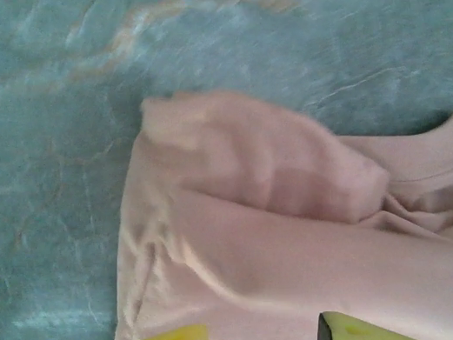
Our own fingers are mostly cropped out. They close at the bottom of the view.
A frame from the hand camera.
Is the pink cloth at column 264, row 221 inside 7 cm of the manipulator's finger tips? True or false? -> true
